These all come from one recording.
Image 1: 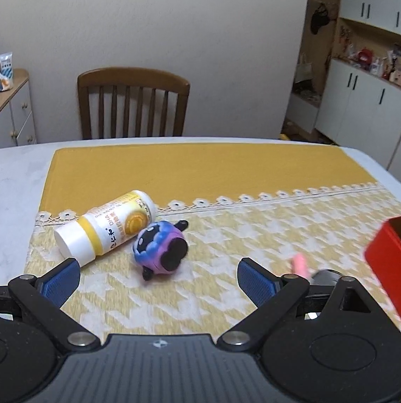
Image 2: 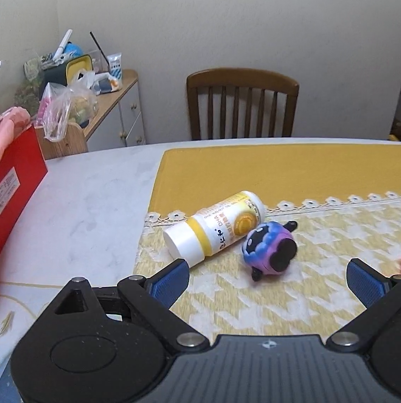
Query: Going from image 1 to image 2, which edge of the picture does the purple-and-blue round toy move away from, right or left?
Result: Left.
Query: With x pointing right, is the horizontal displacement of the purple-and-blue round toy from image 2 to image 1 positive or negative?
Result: Negative.
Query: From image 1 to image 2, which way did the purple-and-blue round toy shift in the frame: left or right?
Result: Right.
